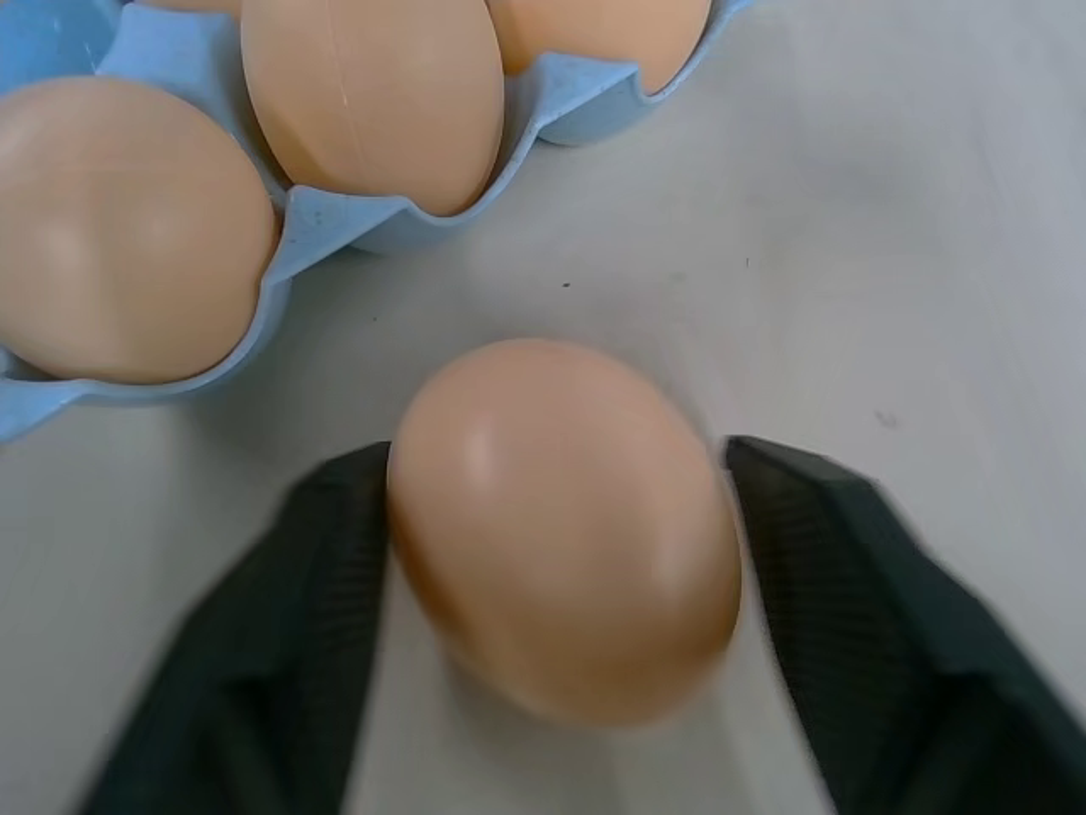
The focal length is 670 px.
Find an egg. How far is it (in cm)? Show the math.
Location: (564, 522)
Opposite edges: (565, 343), (565, 719)
Span in pixels = 719 - 343 = 376 px
Actual span ≈ 4.6 cm
Distance from the camera = focal length · actual span / span in pixels = 670 · 4.6 / 376 = 8.2 cm
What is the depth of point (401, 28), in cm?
9.1
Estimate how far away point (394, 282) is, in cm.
12.3
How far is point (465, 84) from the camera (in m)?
0.098
